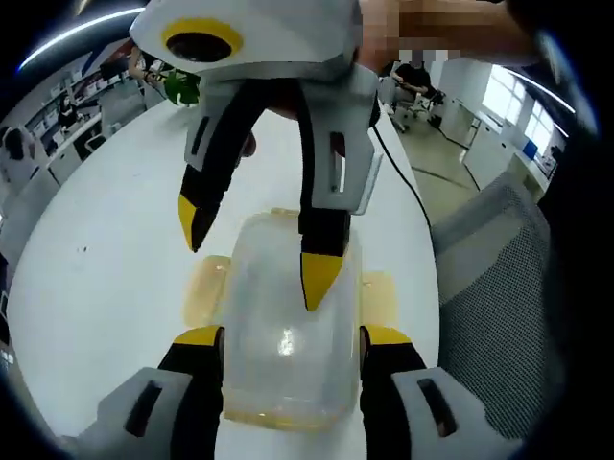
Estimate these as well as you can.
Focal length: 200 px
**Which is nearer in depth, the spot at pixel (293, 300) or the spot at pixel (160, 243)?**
the spot at pixel (293, 300)

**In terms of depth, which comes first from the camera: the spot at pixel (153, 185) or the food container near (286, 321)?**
the food container near (286, 321)

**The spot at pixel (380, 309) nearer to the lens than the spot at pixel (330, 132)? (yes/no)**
no

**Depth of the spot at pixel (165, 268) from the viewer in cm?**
22.2 cm

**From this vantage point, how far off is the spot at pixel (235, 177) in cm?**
33.1 cm

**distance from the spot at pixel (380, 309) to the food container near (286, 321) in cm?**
10.7 cm

